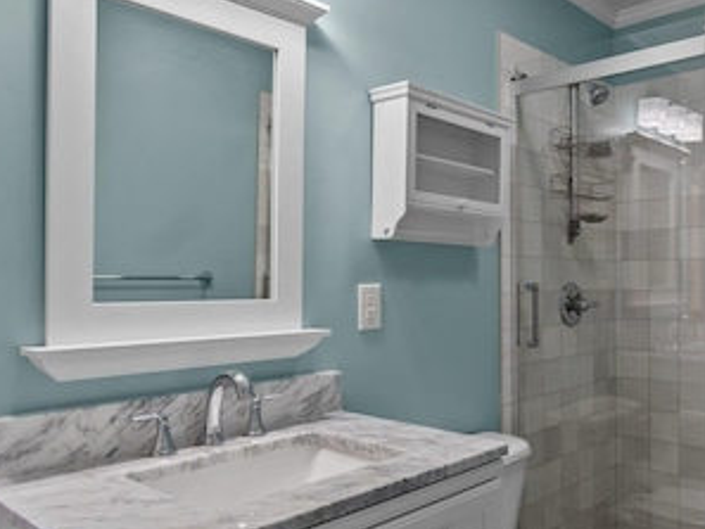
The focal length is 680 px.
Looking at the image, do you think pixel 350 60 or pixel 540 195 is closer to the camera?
pixel 350 60

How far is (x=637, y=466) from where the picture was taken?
8.49 ft

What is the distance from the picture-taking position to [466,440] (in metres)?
1.50

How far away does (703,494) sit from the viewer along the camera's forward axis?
2348 millimetres

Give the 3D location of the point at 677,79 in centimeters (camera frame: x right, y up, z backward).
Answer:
(115, 65, -228)

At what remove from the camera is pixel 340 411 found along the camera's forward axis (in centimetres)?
186

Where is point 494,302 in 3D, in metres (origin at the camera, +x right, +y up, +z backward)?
(0.52, -0.14, -2.38)

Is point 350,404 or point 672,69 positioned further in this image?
point 672,69

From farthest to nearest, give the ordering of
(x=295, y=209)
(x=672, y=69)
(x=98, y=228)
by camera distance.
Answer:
(x=672, y=69), (x=295, y=209), (x=98, y=228)

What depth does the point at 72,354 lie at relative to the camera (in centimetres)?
139

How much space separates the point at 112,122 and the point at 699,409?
217 centimetres

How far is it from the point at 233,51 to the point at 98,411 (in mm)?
870

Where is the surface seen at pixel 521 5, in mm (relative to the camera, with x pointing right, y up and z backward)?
(648, 974, -2548)

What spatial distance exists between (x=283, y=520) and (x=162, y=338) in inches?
24.7

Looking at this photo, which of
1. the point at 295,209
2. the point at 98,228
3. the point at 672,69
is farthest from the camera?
the point at 672,69

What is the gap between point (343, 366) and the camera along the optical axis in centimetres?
190

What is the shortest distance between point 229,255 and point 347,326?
0.41 meters

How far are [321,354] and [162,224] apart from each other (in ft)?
1.75

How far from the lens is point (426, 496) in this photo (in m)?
1.27

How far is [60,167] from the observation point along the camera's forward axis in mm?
1437

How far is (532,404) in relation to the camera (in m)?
2.46

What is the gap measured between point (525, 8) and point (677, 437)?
5.79 ft

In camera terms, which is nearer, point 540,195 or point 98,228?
point 98,228
